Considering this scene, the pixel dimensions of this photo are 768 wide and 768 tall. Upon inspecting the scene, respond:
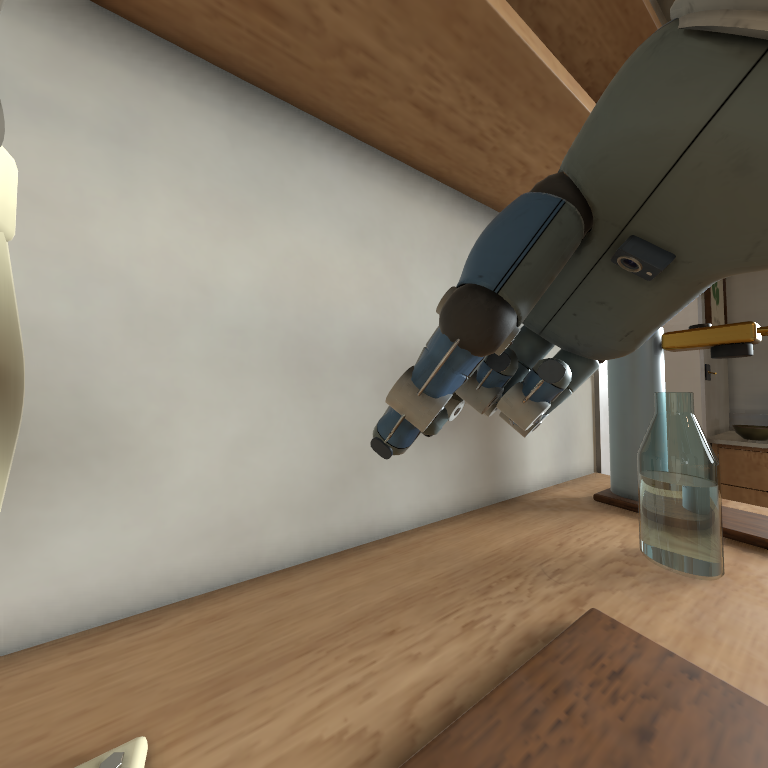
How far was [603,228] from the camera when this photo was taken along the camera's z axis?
13.9 centimetres

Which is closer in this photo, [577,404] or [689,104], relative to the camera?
[689,104]

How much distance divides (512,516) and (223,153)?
705mm

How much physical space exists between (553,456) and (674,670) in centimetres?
53.1

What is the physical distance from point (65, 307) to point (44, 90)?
0.207m

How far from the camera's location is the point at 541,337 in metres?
0.225

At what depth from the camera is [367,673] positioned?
0.746 ft

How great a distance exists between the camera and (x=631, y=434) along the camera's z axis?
1.836ft

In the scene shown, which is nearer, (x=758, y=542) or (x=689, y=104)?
(x=689, y=104)

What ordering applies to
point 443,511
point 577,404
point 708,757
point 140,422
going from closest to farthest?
1. point 708,757
2. point 140,422
3. point 443,511
4. point 577,404

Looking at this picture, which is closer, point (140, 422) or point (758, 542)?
point (140, 422)

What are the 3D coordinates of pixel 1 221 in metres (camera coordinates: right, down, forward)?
(-0.185, -0.079, 0.136)

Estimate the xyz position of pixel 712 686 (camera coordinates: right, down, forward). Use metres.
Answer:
(0.237, 0.218, 0.202)

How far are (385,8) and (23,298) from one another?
0.456m

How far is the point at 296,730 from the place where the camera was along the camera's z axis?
0.620ft

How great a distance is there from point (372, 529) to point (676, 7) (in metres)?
0.503

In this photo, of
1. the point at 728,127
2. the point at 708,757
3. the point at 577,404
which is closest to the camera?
the point at 728,127

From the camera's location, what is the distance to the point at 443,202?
53.3 cm

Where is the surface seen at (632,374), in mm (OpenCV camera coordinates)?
(497, -19, 560)

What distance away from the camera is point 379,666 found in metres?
0.233

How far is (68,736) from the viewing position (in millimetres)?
186

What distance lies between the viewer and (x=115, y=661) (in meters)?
0.238

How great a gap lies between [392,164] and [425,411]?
19.76 inches
